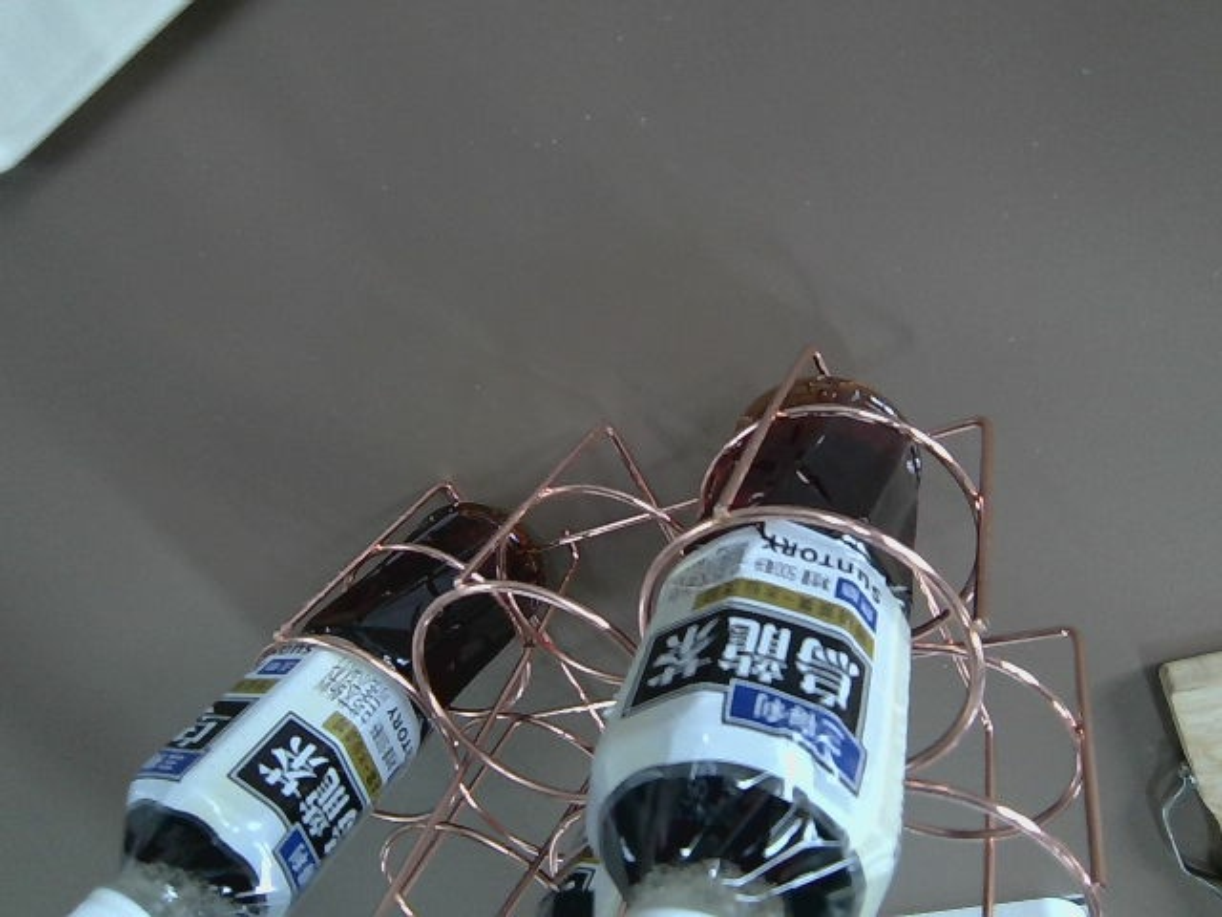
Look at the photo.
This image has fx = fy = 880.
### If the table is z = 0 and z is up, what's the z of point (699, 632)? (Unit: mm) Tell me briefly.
Relative to the table, the height of point (699, 632) is 162 millimeters.

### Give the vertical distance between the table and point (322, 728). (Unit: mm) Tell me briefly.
Measured up from the table, point (322, 728) is at 136 millimeters.

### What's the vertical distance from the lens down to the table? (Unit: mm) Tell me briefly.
The lens's height over the table is 295 millimeters.

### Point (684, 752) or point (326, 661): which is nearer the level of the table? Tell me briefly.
The one that's lower is point (326, 661).

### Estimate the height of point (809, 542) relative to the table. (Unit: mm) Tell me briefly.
Measured up from the table, point (809, 542) is at 132 millimeters.

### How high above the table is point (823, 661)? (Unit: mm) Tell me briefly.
Point (823, 661) is 166 millimeters above the table.

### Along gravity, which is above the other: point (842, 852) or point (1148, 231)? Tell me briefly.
The one that's higher is point (842, 852).

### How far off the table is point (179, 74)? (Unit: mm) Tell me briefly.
Point (179, 74) is 0 millimeters above the table.

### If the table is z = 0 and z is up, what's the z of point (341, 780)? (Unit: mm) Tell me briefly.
Point (341, 780) is 145 millimeters above the table.

